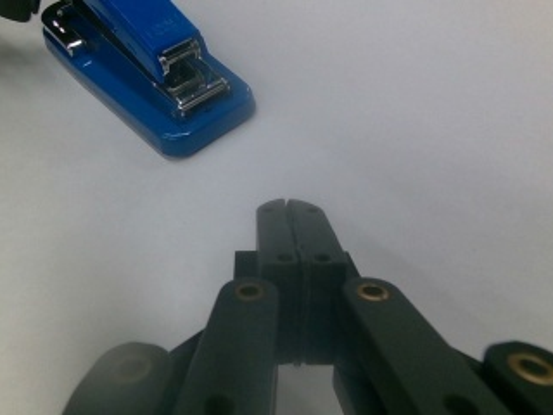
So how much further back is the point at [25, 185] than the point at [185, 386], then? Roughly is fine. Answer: It's 4 inches deeper.
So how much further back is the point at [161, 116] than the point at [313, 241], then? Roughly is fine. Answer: It's 3 inches deeper.
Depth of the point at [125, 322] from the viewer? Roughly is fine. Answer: Looks like 5 inches.
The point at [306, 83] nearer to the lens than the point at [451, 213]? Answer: Nope.
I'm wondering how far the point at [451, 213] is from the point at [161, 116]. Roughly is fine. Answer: Roughly 5 inches.
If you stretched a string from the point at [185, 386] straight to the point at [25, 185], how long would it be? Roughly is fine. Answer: Somewhere around 6 inches.
